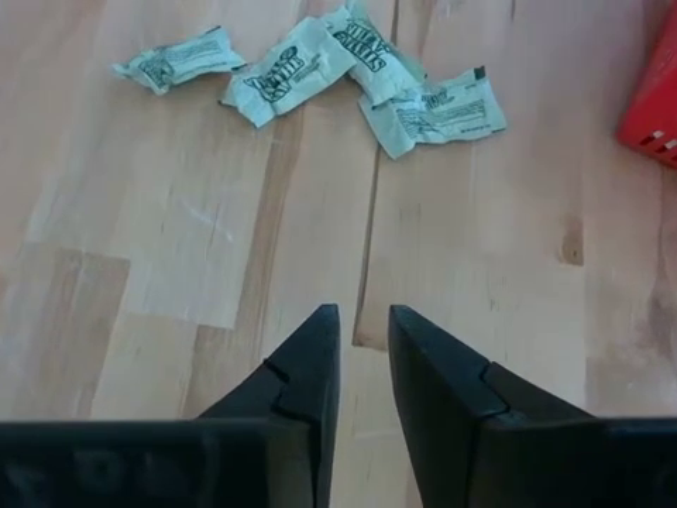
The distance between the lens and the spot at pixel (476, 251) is 18.2 centimetres.
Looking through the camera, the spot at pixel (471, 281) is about 17.8 centimetres away.
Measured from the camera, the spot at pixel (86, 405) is 15.7 centimetres away.
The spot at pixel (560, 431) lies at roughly 4.0 centimetres from the camera.
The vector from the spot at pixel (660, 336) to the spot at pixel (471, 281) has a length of 7.5 centimetres.
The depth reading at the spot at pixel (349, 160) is 19.0 centimetres.
